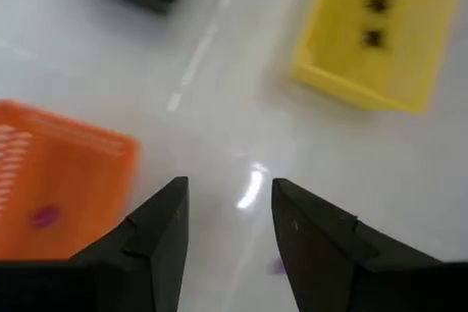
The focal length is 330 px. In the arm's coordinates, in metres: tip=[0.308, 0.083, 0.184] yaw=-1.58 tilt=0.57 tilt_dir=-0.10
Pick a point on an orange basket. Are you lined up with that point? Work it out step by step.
Orange basket: pixel (31, 193)
Where the gripper would land: (201, 201)
Error right in the picture ≈ -0.146 m
Error up in the picture ≈ 0.007 m
Picture right, in the arm's axes = (cos(yaw), sin(yaw)) = (cos(-1.58), sin(-1.58)) = (-0.009, -1.000)
Picture up, in the arm's axes = (-sin(yaw), cos(yaw)) = (1.000, -0.009)
Move = error right × picture right + error up × picture up = -0.146 × (-0.009, -1.000) + 0.007 × (1.000, -0.009) = (0.008, 0.146) m
New position = tip + move = (0.308, 0.083) + (0.008, 0.146) = (0.316, 0.229) m
Distance to move = √(0.008² + 0.146²) = 0.146 m
Lined up (within 0.02 m)? 0.146 ≥ 0.02, so no
